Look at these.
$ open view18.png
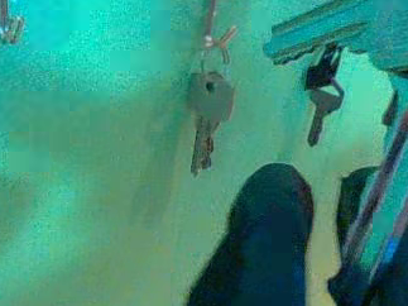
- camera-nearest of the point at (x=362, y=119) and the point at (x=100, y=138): The point at (x=100, y=138)
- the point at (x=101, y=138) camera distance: 23 cm
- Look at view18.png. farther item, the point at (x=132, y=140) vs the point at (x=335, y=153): The point at (x=335, y=153)
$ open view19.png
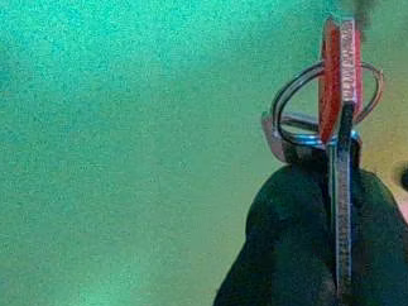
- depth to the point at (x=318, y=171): 9 cm
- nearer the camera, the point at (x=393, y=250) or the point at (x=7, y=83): The point at (x=393, y=250)
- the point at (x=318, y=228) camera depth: 7 cm
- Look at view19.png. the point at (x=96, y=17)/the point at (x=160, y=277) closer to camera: The point at (x=96, y=17)
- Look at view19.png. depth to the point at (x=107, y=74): 19 cm
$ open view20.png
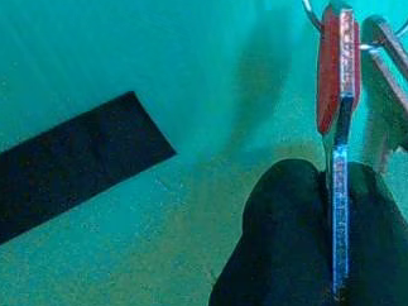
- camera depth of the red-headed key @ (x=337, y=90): 8 cm
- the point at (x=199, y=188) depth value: 11 cm
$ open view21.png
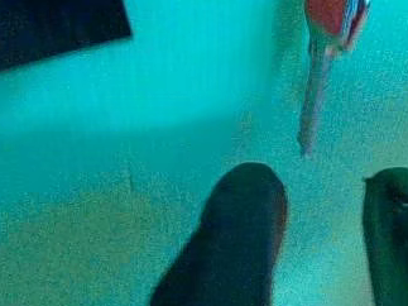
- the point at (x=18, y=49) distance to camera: 9 cm
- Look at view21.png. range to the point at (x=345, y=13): 10 cm
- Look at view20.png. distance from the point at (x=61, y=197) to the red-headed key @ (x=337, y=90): 5 cm
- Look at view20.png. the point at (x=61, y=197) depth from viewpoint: 10 cm
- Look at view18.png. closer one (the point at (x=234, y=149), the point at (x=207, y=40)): The point at (x=207, y=40)
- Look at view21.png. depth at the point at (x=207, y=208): 9 cm
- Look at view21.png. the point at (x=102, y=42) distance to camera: 9 cm
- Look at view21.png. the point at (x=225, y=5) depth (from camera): 10 cm
